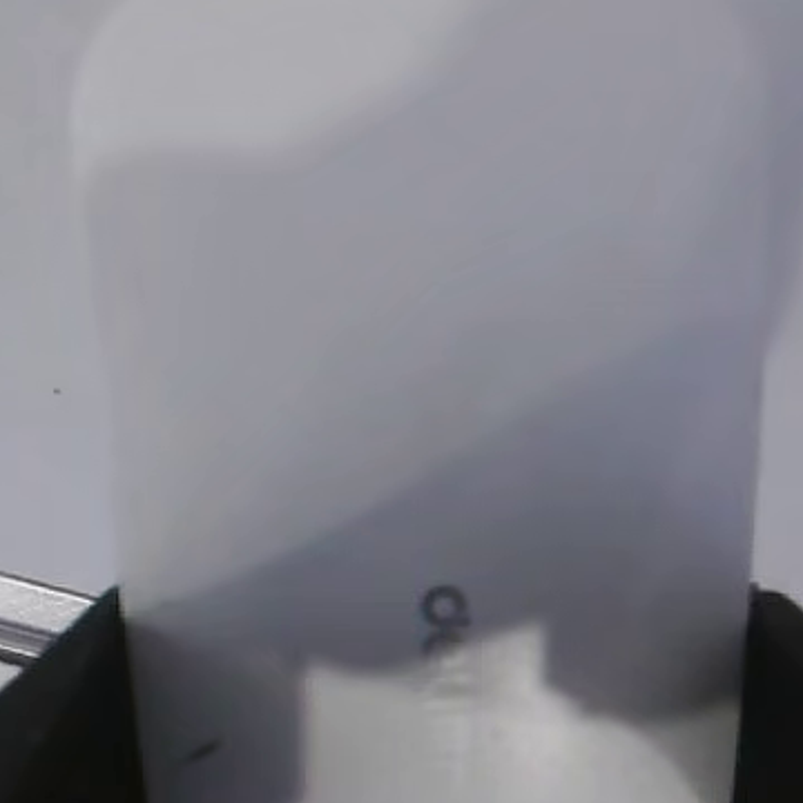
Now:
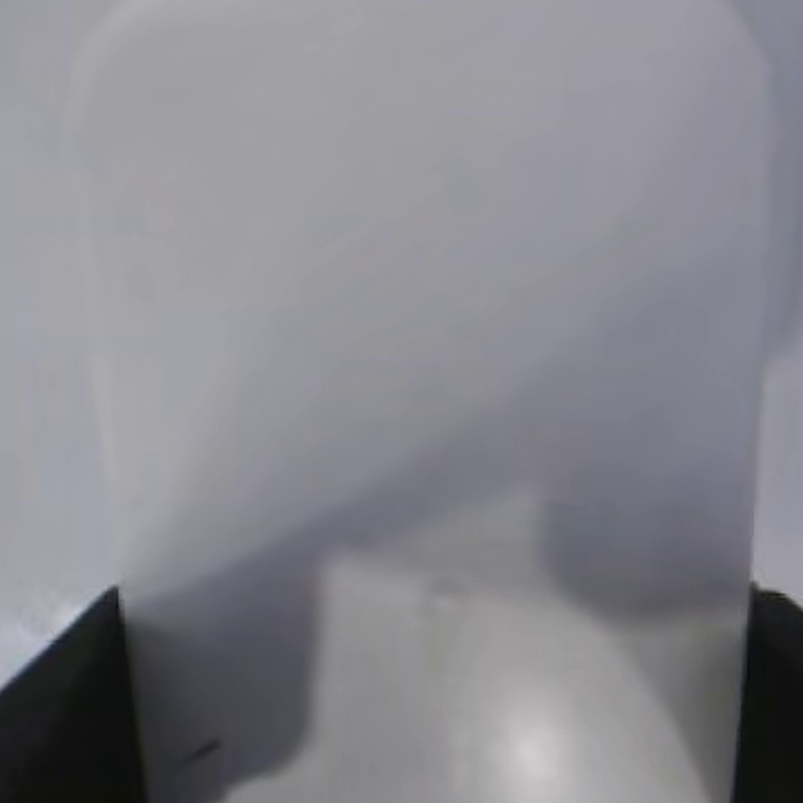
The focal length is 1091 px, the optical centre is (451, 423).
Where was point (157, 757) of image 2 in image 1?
on the gripper
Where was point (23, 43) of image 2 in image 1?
out of view
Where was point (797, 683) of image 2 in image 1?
on the gripper
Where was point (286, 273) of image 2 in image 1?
out of view
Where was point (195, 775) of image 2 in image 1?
moved
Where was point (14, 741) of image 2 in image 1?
on the gripper
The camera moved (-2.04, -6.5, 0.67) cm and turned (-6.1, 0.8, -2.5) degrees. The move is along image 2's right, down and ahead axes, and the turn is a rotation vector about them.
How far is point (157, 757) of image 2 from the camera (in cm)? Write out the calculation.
In image 1: it moves with the camera, so can't triangulate
Depth ≈ 11.0 cm
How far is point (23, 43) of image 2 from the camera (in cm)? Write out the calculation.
In image 1: out of view, so can't triangulate
Depth ≈ 19.8 cm
